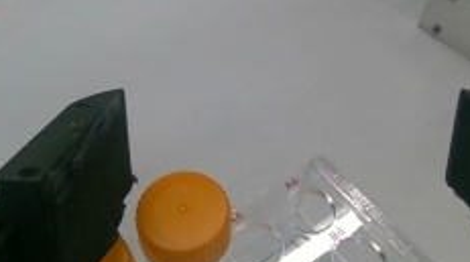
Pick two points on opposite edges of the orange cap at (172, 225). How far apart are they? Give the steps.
Physical size ≈ 1.9 cm
Opposite edges: (140, 232), (229, 214)
Size in pixels = √((229 − 140)² + (232 − 214)²) = 91 px
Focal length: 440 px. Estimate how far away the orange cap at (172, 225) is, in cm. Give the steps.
Depth = focal length × physical size ÷ size in pixels = 440 × 1.9 ÷ 91 = 9.2 cm
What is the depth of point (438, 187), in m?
0.246
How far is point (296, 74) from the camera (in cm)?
30.4
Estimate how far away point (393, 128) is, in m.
0.274
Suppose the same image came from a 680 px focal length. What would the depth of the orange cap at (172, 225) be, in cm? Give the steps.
Depth = focal length × physical size ÷ size in pixels = 680 × 1.9 ÷ 91 = 14.2 cm
